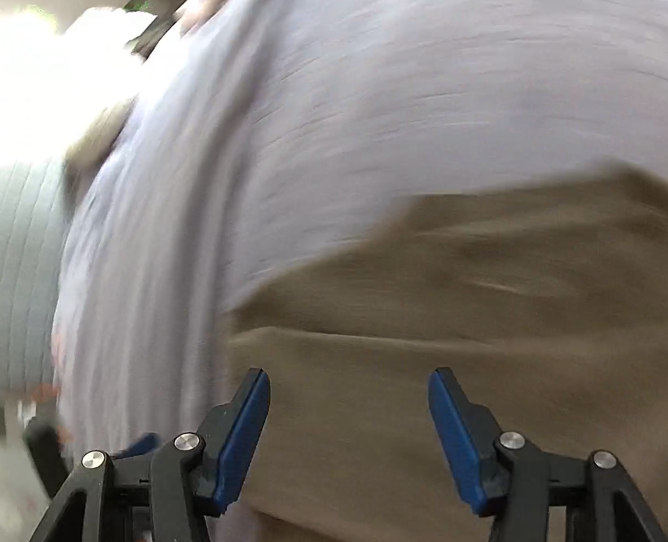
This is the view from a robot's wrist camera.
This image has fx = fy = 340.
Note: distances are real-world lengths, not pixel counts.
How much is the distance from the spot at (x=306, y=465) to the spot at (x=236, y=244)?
approximately 8.1 inches

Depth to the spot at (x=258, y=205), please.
approximately 12.2 inches

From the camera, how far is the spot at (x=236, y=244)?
approximately 12.4 inches

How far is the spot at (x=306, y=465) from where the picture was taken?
approximately 7.9 inches

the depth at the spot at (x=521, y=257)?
approximately 6.6 inches

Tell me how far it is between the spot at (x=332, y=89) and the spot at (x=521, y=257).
approximately 9.2 inches

